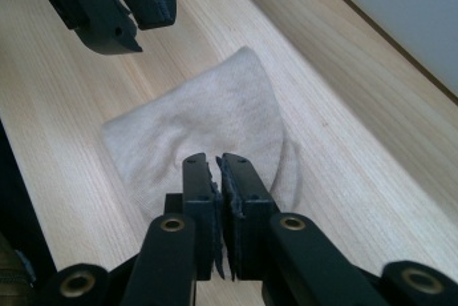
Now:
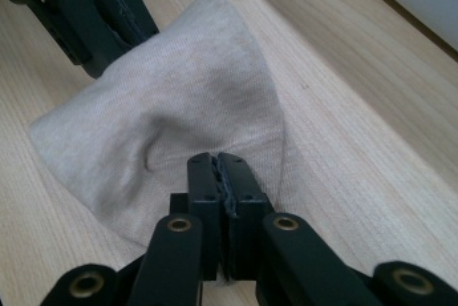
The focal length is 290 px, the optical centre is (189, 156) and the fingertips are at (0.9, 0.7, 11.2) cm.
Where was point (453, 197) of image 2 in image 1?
[451, 227]
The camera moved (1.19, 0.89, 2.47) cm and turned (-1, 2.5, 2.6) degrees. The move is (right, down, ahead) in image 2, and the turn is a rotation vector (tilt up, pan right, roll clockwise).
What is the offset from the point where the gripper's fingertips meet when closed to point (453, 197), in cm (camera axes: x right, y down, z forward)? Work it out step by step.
Match in image 1: (451, 227)
Lens distortion: small
With the camera's turn undone = (451, 227) rotated by (1, -2.5, -2.6) degrees = (431, 208)
Shift in x = 431 - 453 = -22 px
Pixels from centre = 431 - 189 = 242 px
Depth = (focal length · move right - pixels from centre · move ahead) / shift = (290 · 1.19 - 242 · 2.47) / (-22) = (345.1 - 597.74) / (-22) = -252.64 / (-22) = 11.5 cm
Right of the camera = (x - centre x) · depth / focal length = (453 - 189) · 11.5 / 290 = 10.5 cm
Down from the camera = (y - centre y) · depth / focal length = (197 - 156) · 11.5 / 290 = 1.6 cm
Offset = (right, down, depth) - fingertips = (10.5, 1.6, 11.5) - (0.9, 0.7, 11.2) = (9.6, 0.9, 0.3) cm
Between the fingers? no
